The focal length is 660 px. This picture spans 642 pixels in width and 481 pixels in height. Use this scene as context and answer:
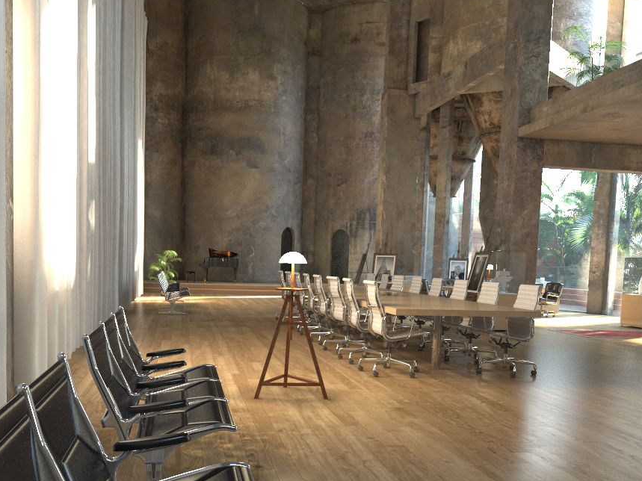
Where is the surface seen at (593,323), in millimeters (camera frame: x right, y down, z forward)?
(6409, 1949, 15506)

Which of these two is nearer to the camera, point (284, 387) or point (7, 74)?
point (7, 74)

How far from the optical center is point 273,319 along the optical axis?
13568mm

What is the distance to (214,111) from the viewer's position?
26.2 meters

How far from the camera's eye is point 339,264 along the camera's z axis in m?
27.5

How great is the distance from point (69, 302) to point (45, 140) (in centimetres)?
187

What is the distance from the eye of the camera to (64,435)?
201cm

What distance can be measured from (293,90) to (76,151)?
2031 cm

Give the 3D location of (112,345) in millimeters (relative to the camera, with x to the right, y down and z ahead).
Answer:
(-1185, 593, 3656)

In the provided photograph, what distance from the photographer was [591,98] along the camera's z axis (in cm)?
1176

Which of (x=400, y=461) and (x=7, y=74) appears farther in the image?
(x=7, y=74)

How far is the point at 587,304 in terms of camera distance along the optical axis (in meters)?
19.0

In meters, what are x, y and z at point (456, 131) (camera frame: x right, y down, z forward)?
(4.42, -3.53, 22.24)

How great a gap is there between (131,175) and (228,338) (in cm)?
662

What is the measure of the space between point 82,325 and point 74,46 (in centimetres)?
320

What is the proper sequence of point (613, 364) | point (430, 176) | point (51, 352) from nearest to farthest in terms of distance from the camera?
point (51, 352), point (613, 364), point (430, 176)

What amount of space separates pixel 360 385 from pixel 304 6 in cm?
2403

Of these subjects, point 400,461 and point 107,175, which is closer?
point 400,461

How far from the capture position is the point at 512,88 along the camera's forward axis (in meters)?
14.0

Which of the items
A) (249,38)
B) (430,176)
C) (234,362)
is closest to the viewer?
(234,362)

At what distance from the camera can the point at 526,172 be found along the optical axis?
45.0ft

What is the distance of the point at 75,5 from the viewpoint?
750 cm

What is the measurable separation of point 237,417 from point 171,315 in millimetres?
9110
